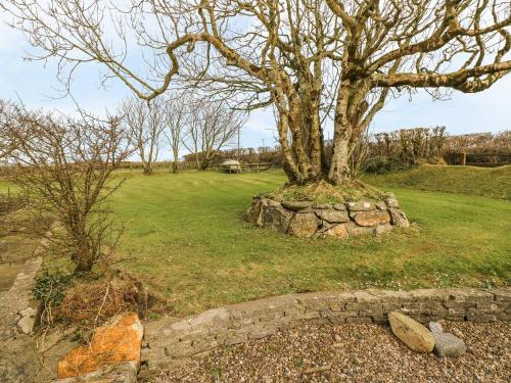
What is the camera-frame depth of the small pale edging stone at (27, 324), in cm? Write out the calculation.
Edge pixels: (26, 316), (26, 334)
Actual span across the view ≈ 20.1 cm
Apparent span = 334 − 316 = 18 px
Focal length ≈ 280 px
Distance = focal length × actual span / apparent span = 280 × 20.1 / 18 = 312.7 cm
